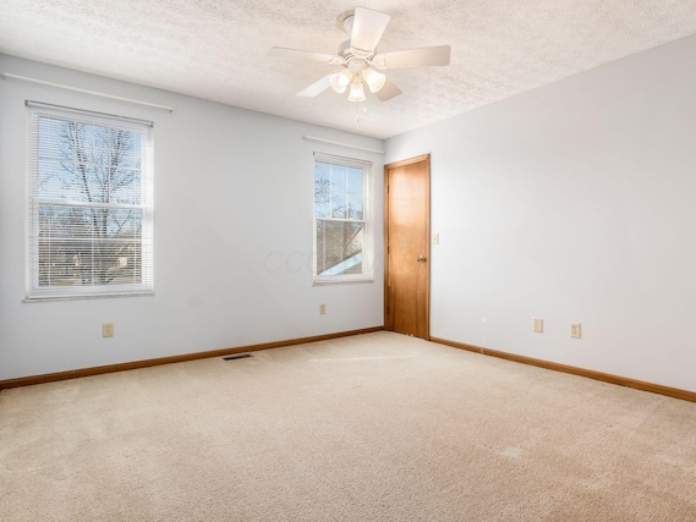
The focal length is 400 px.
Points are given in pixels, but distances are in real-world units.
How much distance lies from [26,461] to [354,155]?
4092 millimetres

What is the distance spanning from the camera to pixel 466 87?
3.54m

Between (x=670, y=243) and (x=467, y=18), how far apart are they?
2.06m

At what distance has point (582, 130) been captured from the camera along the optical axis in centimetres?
330

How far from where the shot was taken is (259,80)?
337 centimetres

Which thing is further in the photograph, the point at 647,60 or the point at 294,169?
the point at 294,169

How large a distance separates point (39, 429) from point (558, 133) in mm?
4240

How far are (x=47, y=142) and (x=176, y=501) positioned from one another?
2894 mm

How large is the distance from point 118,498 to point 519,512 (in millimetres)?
1579

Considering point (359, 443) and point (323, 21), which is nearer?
point (359, 443)

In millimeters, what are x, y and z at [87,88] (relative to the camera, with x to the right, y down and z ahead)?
(-2095, -1385, 3194)

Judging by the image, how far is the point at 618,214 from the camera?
3.10 meters

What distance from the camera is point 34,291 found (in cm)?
304

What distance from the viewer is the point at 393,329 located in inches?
200

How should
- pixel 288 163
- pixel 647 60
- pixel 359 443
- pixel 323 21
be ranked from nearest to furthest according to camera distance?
pixel 359 443
pixel 323 21
pixel 647 60
pixel 288 163

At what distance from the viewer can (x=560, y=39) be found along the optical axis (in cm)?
275

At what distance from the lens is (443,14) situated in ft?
7.97

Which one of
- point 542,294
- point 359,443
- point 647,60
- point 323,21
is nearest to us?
point 359,443

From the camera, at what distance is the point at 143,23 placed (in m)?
2.54

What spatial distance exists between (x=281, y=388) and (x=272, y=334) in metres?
1.31

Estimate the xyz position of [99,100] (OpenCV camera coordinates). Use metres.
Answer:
(-2.03, -1.31, 3.25)

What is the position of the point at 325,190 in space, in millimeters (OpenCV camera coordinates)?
(-262, -835, 4738)

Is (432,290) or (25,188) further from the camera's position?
(432,290)
